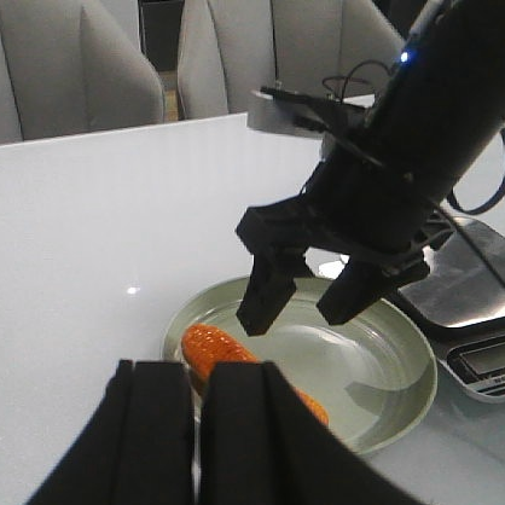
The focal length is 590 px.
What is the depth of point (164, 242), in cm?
62.9
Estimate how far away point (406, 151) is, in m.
0.30
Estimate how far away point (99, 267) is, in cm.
59.0
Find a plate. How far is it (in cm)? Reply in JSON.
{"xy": [369, 367], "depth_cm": 44.8}
